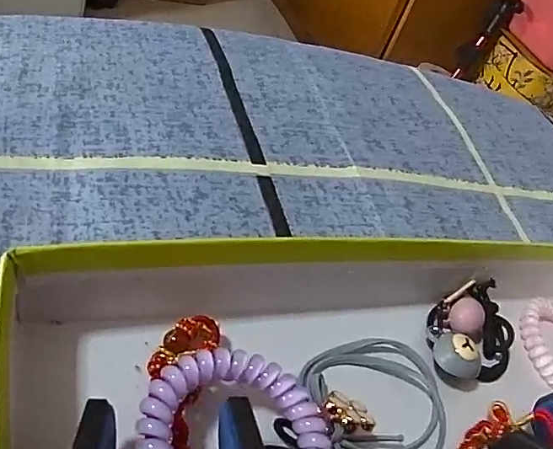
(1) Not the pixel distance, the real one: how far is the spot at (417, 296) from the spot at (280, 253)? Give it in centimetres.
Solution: 6.9
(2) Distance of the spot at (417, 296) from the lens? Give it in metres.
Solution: 0.194
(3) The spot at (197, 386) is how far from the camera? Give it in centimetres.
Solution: 13.1
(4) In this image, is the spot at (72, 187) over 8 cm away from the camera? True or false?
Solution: true
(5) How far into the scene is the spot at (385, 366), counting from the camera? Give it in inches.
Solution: 6.8
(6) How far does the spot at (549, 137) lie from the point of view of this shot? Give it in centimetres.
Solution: 38.2
